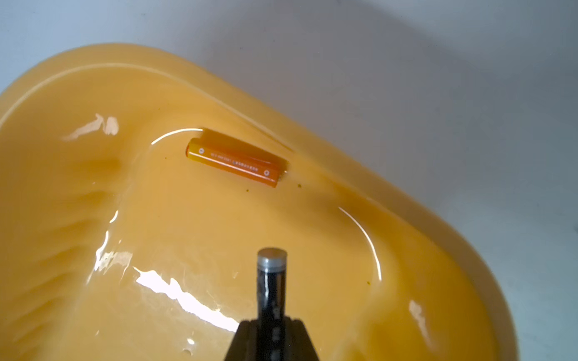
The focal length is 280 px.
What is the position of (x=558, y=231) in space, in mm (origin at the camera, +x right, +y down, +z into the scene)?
(122, 21, 139)

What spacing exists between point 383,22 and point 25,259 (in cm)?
17.4

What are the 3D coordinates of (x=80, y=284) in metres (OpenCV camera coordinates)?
(-0.111, 0.051, 0.140)

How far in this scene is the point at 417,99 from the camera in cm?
13.1

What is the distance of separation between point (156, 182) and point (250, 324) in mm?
81

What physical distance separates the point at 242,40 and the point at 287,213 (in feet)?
0.257

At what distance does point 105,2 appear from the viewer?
0.124 metres

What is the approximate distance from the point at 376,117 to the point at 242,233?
81 millimetres

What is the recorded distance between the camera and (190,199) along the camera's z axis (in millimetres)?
134

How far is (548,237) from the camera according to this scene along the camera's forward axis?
13.9 centimetres

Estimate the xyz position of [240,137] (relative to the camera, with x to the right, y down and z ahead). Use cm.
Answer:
(-2.3, -1.9, 12.9)

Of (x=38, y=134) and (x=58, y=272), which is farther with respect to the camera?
(x=58, y=272)

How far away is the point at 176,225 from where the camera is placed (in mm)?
136

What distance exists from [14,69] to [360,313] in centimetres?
20.6

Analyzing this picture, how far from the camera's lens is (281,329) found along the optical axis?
8.6 cm

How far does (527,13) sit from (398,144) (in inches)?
2.86

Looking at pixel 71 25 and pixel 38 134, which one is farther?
pixel 71 25

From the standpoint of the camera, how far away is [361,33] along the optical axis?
0.127m

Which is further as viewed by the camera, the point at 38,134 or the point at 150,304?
the point at 150,304

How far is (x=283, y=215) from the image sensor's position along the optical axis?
135 mm

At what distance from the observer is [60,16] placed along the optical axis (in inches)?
4.92
